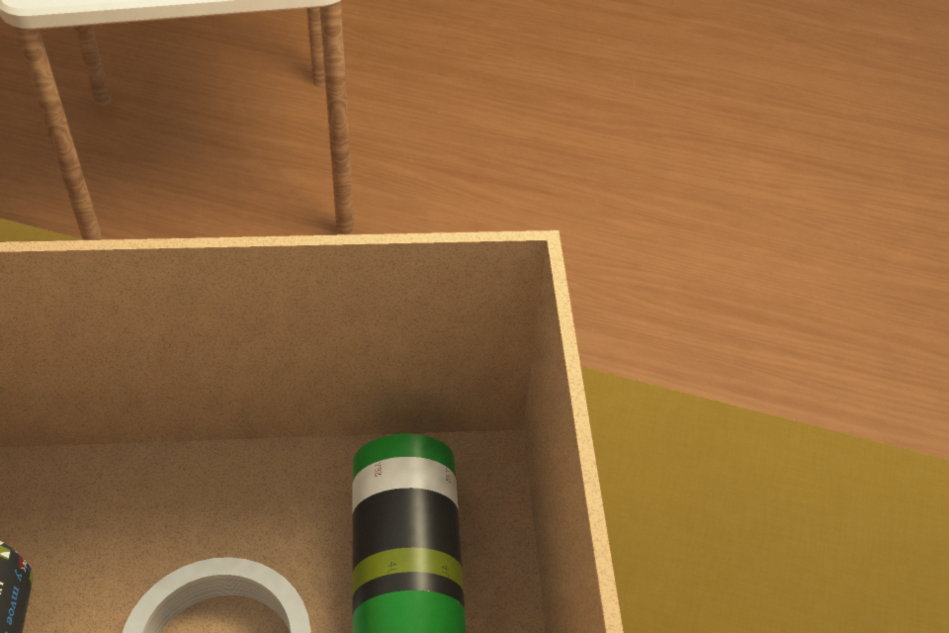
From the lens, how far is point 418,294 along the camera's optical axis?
0.591 meters

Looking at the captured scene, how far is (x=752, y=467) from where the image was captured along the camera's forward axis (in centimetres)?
68.8

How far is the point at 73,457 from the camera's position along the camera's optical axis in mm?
668

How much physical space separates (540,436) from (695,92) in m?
1.566

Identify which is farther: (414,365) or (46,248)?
(414,365)

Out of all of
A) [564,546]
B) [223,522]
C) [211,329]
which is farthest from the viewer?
[223,522]

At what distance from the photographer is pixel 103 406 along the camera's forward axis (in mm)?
647

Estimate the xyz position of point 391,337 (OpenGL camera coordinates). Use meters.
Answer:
(-0.045, -0.012, -0.617)

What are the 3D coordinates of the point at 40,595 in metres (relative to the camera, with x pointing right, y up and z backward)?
(-0.234, -0.151, -0.611)

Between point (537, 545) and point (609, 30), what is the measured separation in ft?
5.548

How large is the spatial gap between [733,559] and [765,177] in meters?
1.371

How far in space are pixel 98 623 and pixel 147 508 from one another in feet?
0.234

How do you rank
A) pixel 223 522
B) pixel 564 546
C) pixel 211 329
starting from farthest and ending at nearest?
1. pixel 223 522
2. pixel 211 329
3. pixel 564 546

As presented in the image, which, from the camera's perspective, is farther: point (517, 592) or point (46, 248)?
point (517, 592)

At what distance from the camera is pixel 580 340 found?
1675 mm

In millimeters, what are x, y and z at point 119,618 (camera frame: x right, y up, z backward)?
(-190, -161, -605)

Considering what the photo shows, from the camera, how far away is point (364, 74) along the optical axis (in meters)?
2.055

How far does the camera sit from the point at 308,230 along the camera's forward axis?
5.896 ft

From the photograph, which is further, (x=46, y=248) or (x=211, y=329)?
(x=211, y=329)

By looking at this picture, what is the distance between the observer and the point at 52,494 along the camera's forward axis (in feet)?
2.138

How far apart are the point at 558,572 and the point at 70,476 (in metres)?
0.296

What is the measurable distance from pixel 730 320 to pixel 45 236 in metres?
1.151

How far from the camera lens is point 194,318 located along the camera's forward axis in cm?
59.4
